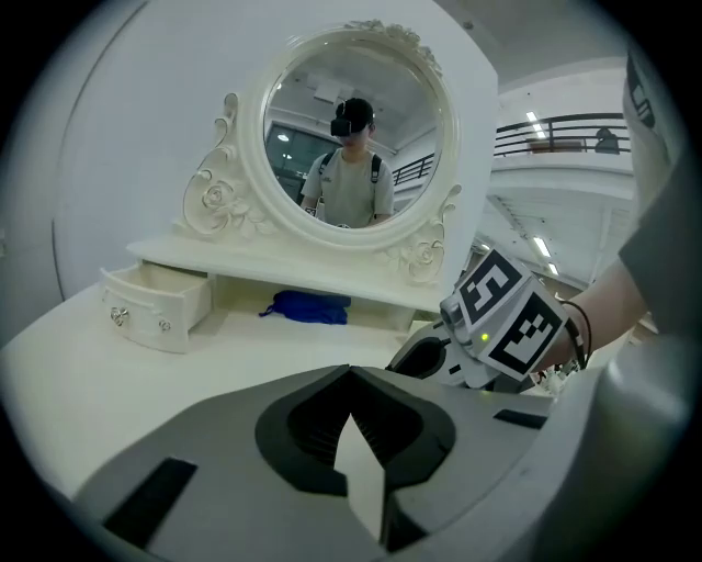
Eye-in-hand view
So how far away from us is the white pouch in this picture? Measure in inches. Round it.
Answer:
There isn't a white pouch in this view.
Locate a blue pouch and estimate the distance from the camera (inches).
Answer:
(307, 307), 12 inches
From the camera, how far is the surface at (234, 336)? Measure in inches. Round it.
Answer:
It's 8 inches away.
